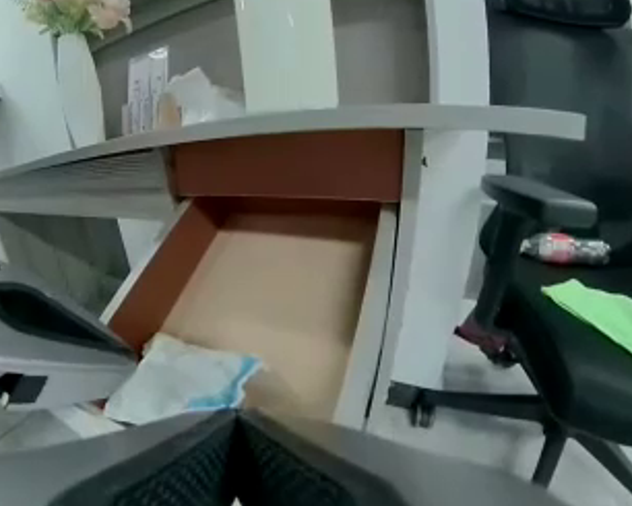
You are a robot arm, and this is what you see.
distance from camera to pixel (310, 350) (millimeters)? 226
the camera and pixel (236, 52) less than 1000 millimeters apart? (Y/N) Y
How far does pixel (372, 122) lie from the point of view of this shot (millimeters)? 154
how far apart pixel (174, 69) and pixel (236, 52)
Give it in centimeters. 17.5
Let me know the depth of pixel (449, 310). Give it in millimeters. 663
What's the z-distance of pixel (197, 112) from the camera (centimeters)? 48.8
